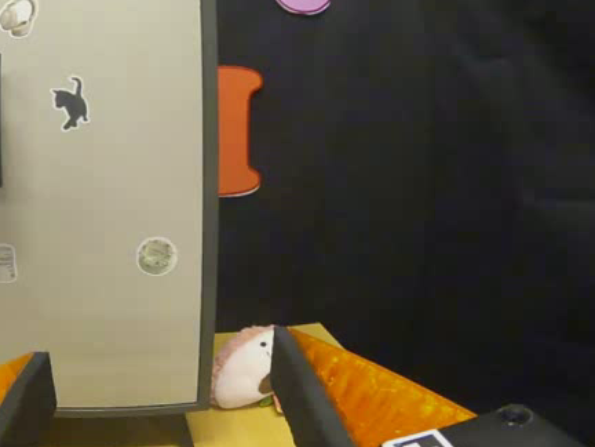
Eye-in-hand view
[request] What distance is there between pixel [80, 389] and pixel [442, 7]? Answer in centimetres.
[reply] Approx. 123.7 cm.
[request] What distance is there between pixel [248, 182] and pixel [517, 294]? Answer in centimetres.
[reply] Approx. 74.7 cm.
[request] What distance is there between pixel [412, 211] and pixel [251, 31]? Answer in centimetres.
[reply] Approx. 68.6 cm.
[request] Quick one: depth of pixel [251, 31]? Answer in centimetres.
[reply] Approx. 102.4 cm.
